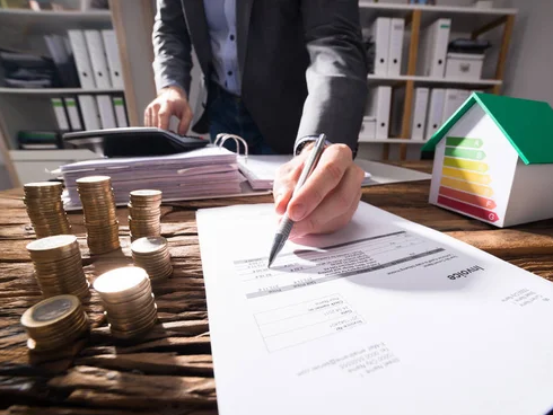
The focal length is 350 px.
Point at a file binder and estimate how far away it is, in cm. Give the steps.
Location: (97, 59)
Opposite edges: (91, 31), (105, 88)
Size in the image = sqrt((105 - 91)^2 + (88 - 31)^2) = 59 px
True size ≈ 28.6 cm
Distance = focal length * true size / size in the image = 350 * 28.6 / 59 = 169.7 cm
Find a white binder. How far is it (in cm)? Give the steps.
Location: (81, 59)
Opposite edges: (73, 29), (89, 87)
Size in the image = sqrt((89 - 73)^2 + (87 - 29)^2) = 60 px
True size ≈ 28.9 cm
Distance = focal length * true size / size in the image = 350 * 28.9 / 60 = 168.6 cm
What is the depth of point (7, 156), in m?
1.705
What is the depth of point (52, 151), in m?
1.754
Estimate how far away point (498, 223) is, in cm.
52.8
